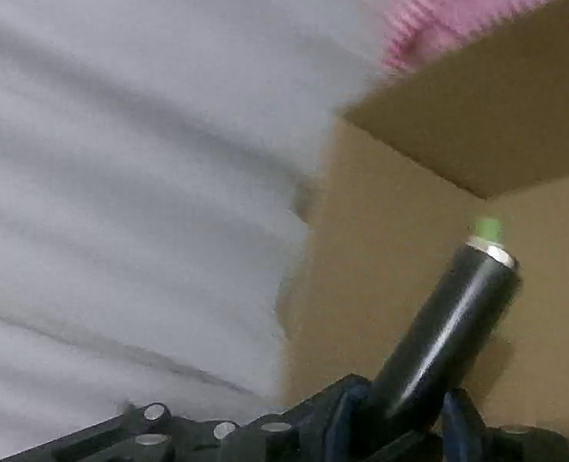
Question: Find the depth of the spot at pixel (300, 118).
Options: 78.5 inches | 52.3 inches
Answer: 52.3 inches

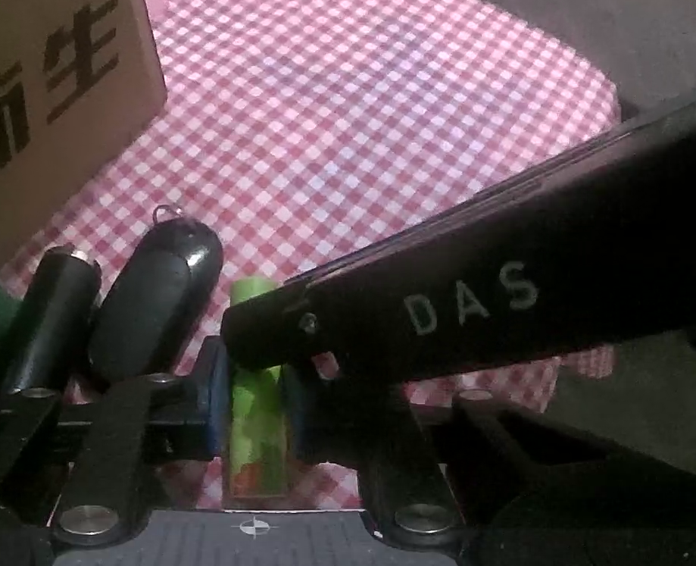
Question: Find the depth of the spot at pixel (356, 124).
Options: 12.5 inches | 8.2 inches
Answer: 8.2 inches

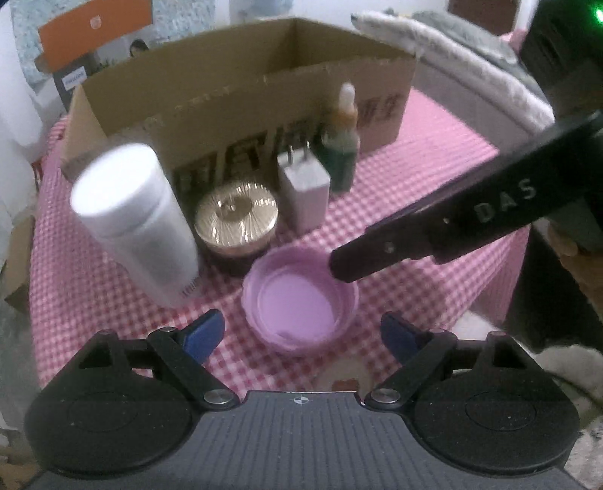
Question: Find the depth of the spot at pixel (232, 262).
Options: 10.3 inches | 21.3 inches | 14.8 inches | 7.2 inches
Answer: 7.2 inches

